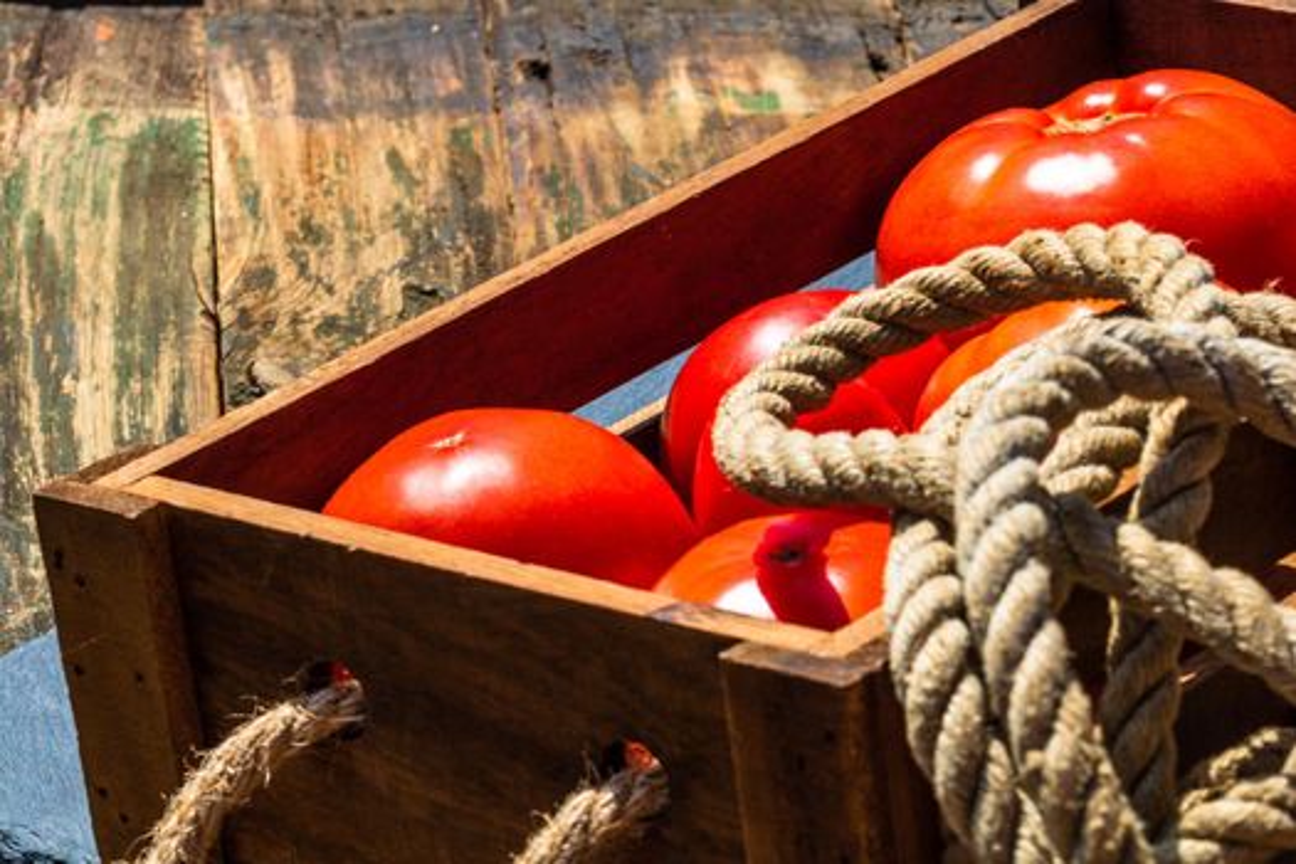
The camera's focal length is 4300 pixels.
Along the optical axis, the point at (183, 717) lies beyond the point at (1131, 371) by seventeen centimetres.
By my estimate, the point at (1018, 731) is seventy-eight centimetres from the camera.
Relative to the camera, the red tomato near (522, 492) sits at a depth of ninety-six centimetres.
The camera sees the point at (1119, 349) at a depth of eighty-one centimetres.
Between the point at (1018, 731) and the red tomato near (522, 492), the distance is twenty-one centimetres.
